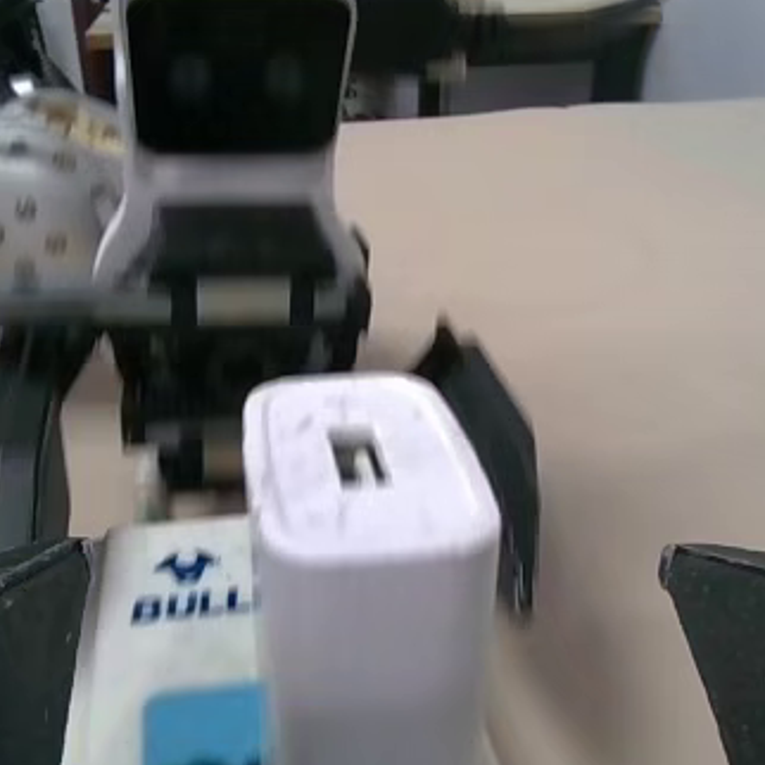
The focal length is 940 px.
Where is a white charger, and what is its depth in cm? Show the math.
Location: (374, 511)
Edges: (260, 642), (490, 624)
Span in pixels = √((490 - 260)² + (642 - 624)²) = 231 px
Actual span ≈ 2.5 cm
Depth = focal length × actual span / span in pixels = 940 × 2.5 / 231 = 10.2 cm
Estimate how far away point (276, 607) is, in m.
0.100
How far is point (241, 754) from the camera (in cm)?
13.0
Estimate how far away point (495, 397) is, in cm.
21.0
